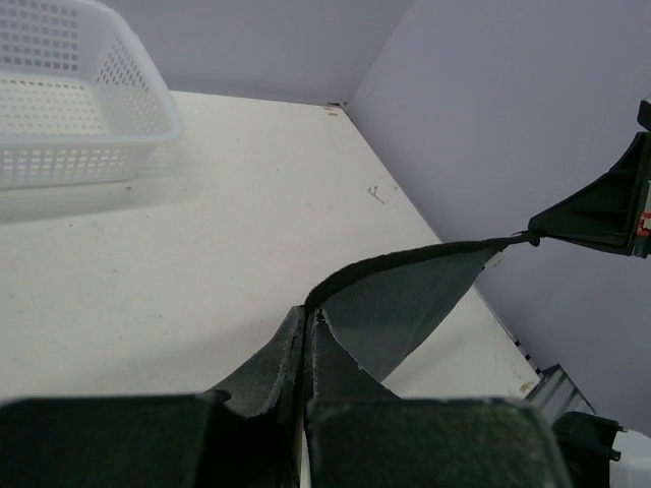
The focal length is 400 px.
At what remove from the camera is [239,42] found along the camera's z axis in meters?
0.671

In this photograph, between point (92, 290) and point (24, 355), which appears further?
point (92, 290)

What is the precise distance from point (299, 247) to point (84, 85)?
0.377 meters

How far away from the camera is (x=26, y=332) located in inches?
13.81

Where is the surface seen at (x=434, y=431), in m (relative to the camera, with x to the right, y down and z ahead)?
(0.008, 0.015, 0.032)

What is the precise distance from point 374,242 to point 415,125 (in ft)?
1.045

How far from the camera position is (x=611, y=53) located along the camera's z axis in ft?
1.952

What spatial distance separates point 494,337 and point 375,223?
0.293m

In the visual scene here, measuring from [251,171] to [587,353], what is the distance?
26.09 inches

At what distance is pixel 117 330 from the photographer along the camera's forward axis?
39.0 centimetres

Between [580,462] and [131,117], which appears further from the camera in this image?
[131,117]

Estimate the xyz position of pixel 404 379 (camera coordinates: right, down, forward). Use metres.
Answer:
(0.098, 0.180, 0.538)

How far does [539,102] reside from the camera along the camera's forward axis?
0.675 metres

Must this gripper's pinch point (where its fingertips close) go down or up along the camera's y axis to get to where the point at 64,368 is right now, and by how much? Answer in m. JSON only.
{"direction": "down", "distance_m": 0.084}

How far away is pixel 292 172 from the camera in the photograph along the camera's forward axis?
27.00 inches

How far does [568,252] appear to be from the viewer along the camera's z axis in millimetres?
688

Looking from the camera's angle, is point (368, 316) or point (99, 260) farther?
point (99, 260)

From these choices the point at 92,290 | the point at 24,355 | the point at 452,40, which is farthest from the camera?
the point at 452,40

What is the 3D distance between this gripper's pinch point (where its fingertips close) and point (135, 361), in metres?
0.310

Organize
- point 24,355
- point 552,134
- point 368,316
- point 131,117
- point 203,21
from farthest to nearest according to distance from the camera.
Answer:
1. point 552,134
2. point 203,21
3. point 131,117
4. point 24,355
5. point 368,316

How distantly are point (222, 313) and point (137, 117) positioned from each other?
10.60 inches

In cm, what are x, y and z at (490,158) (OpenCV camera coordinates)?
(30.2, -17.0, 75.1)

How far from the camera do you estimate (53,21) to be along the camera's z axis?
494mm

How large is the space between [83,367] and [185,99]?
0.466 m

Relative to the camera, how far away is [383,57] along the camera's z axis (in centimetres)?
87.4

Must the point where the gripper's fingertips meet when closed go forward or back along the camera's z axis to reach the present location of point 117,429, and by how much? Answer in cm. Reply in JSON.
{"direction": "back", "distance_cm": 11.7}

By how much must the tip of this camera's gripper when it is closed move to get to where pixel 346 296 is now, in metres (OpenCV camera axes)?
(0.014, -0.004, 0.021)
